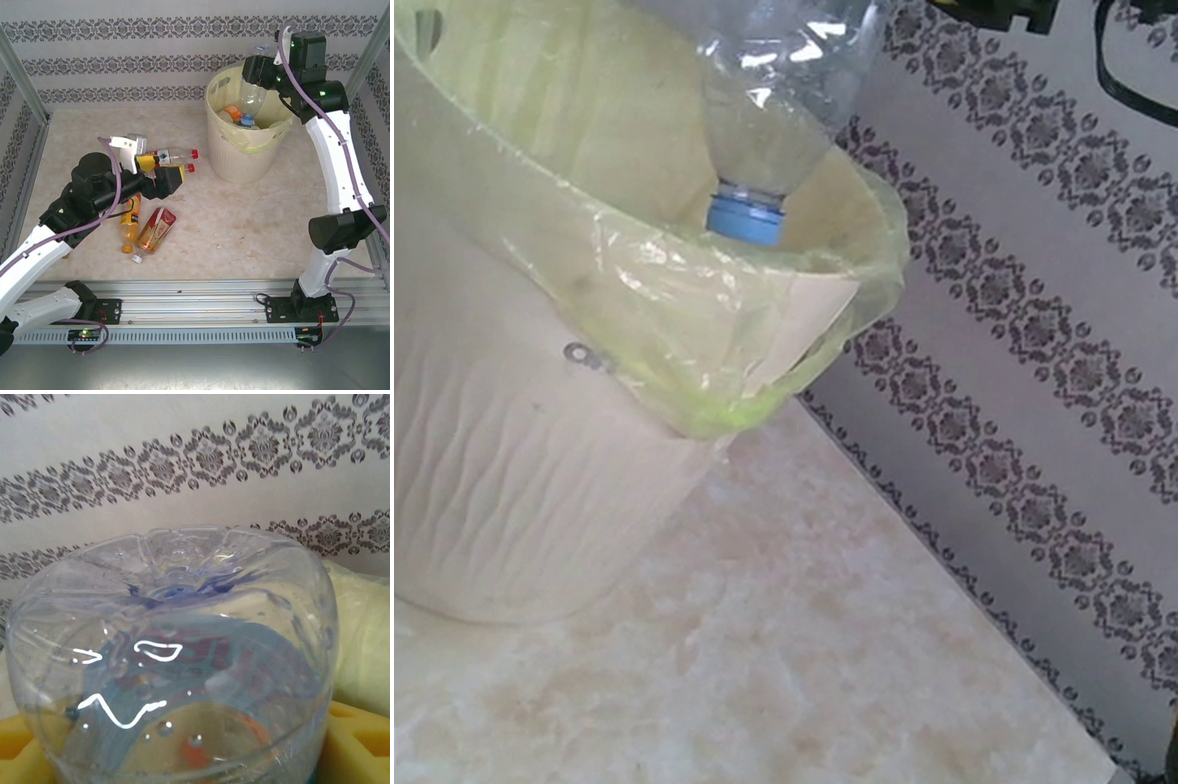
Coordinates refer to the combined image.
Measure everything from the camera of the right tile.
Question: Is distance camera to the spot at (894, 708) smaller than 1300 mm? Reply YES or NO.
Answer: YES

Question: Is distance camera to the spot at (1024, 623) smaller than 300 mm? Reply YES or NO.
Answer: NO

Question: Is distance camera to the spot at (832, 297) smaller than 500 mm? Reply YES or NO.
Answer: YES

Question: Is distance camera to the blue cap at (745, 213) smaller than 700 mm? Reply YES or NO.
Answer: YES

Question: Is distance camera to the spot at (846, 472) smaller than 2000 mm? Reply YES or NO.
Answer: YES

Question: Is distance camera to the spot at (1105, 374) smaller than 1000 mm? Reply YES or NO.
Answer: YES

